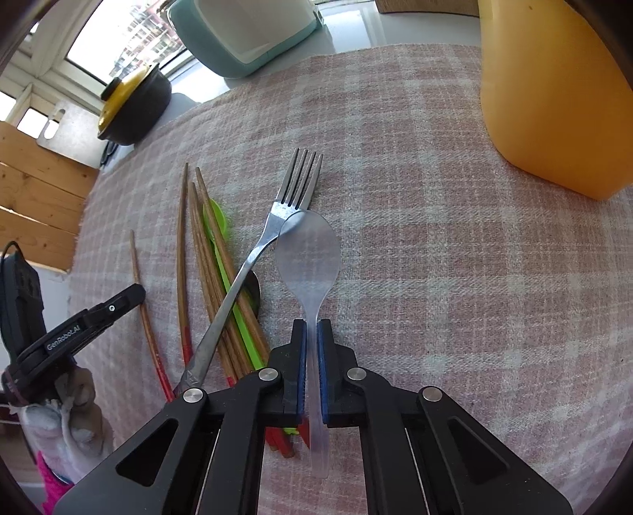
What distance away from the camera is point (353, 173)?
142mm

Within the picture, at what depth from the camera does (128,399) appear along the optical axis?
0.19m

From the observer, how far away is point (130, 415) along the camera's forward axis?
0.615 ft

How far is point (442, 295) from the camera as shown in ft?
0.36

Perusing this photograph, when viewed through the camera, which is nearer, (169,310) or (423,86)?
(423,86)

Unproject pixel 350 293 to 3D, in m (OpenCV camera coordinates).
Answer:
(0.020, 0.016, 0.129)

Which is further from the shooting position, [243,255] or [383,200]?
[243,255]

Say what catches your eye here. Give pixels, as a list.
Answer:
- orange plastic tub [545,91]
- clear plastic spoon [309,253]
- yellow lid [122,97]

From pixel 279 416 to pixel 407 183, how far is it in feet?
0.43

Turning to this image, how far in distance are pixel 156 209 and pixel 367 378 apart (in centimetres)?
25.6

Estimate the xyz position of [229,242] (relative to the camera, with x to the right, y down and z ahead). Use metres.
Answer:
(-0.060, -0.015, 0.168)

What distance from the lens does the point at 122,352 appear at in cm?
20.5

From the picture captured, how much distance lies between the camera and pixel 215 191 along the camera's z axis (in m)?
0.19

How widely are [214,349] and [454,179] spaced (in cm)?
17.7

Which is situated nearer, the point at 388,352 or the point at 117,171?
the point at 388,352

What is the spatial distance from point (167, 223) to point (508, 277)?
271 mm

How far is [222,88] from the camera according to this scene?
0.766 ft

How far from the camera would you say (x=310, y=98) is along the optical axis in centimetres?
16.9
